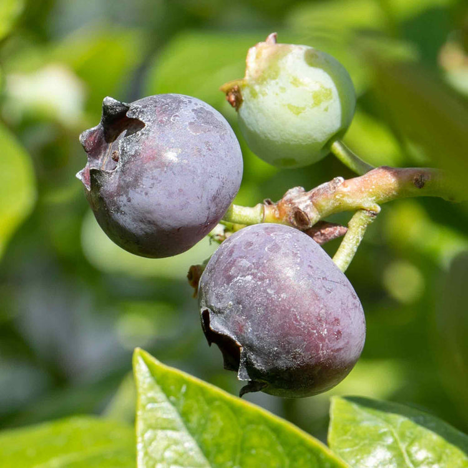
Measured across, the ripening blueberry located at (281, 311) comes to 1.4 cm.
The physical width of the unripe green berry located at (292, 103) comes out to 1.1 cm.
The fruit stem located at (348, 196) is approximately 0.3 cm in width.
The fruit stem located at (348, 196) lies at roughly 8.9 cm from the camera.
